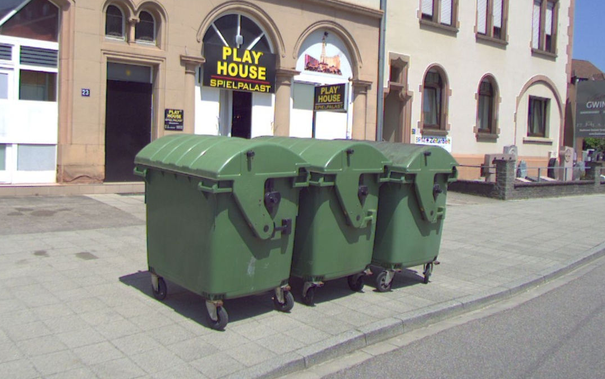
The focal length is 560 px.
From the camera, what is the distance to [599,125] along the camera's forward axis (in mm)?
23673

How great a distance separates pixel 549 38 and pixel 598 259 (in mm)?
16583

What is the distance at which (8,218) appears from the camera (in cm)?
768

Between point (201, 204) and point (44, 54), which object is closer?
point (201, 204)

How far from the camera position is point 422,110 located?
58.9 feet

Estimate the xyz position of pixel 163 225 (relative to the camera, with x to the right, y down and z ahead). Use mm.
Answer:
(-1205, 300, 4725)

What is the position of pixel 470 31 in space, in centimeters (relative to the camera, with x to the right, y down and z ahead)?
(559, -514, 1948)

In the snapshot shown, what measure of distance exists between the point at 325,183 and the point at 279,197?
1.80ft

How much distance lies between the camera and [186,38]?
1198cm

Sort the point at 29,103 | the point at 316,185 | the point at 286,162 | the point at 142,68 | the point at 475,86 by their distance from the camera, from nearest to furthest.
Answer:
the point at 286,162 < the point at 316,185 < the point at 29,103 < the point at 142,68 < the point at 475,86

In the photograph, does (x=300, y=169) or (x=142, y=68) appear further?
(x=142, y=68)

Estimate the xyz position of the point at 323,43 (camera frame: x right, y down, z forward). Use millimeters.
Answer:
(552, -3790, 15081)

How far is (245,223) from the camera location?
4362 mm

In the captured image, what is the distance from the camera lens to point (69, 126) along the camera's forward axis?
10.4 metres

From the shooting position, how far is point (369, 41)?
1604 cm

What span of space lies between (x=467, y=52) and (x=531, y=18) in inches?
177

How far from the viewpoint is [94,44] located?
1055cm

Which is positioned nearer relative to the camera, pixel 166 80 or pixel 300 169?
pixel 300 169

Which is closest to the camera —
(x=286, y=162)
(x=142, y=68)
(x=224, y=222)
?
(x=224, y=222)

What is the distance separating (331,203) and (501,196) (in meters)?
12.0

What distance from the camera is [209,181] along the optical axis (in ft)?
13.7

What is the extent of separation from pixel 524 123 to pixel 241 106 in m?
11.2

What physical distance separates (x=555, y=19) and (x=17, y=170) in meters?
21.6
